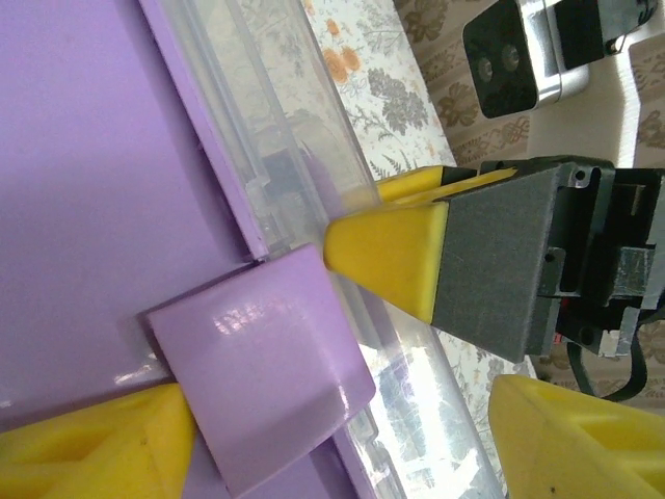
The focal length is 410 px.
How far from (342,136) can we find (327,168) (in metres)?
0.017

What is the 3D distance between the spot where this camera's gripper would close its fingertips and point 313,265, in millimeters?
33

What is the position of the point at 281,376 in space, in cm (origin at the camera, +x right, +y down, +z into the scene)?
(-1.3, 3.0, 9.4)

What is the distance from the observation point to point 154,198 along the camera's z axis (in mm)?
95

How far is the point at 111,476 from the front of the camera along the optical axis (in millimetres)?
62

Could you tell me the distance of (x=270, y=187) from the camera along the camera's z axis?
114mm

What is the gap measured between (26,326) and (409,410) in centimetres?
10.9

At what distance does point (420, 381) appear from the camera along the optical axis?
14.1cm

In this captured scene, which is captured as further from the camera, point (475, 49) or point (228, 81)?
point (475, 49)

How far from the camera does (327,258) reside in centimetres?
12.7

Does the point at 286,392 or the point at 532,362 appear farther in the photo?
the point at 532,362

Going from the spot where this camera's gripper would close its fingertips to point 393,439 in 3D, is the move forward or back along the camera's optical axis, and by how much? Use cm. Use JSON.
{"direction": "forward", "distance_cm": 3.4}

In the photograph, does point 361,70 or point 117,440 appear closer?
point 117,440

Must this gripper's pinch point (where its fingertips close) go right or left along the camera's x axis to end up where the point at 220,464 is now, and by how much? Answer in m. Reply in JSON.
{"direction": "left", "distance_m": 0.027}

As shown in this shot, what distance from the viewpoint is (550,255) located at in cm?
12.3

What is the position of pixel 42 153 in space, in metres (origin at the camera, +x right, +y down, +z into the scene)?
(-0.062, -0.020, 0.084)

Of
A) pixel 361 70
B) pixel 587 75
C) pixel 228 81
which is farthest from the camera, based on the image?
pixel 361 70

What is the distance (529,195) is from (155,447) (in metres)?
0.107

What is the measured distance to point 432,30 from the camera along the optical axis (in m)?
0.615

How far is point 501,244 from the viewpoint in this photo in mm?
112

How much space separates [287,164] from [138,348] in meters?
0.064

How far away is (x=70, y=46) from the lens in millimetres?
91

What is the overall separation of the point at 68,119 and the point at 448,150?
0.571 meters

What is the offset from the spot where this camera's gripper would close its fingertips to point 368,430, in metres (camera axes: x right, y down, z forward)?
(0.008, 0.020, 0.027)

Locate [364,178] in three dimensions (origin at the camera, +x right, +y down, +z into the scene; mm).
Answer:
(10, -26, 148)

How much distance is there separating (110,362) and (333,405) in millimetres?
51

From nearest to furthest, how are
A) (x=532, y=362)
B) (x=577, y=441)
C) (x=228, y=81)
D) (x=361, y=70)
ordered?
(x=577, y=441)
(x=228, y=81)
(x=361, y=70)
(x=532, y=362)
